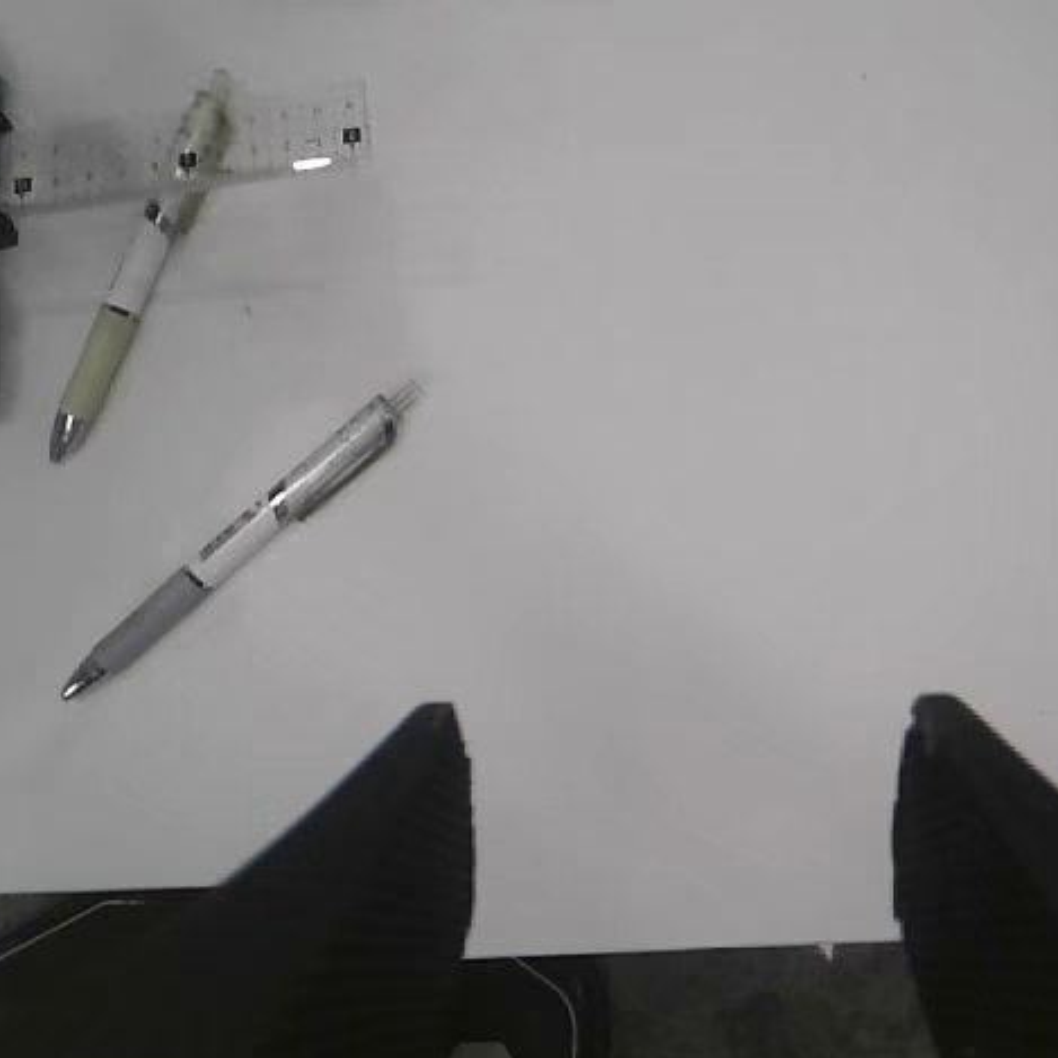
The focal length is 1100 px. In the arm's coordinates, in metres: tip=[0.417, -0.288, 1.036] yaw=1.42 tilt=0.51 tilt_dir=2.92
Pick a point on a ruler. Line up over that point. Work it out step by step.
Ruler: at (192, 140)
Where the gripper would land: (633, 635)
Offset right in the image: about -0.156 m
Offset up in the image: about 0.176 m
Image right, in the arm's axes = (cos(yaw), sin(yaw)) = (cos(1.42), sin(1.42)) = (0.150, 0.989)
Image up, in the arm's axes = (-sin(yaw), cos(yaw)) = (-0.989, 0.150)
Move = offset right * image right + offset up * image up = -0.156 * (0.150, 0.989) + 0.176 * (-0.989, 0.150) = (-0.197, -0.128) m
Goal = tip + move = (0.417, -0.288) + (-0.197, -0.128) = (0.220, -0.416) m
Distance to move = sqrt((-0.197)^2 + (-0.128)^2) = 0.235 m
Lined up before the move (within 0.02 m)? 0.235 >= 0.02, so no
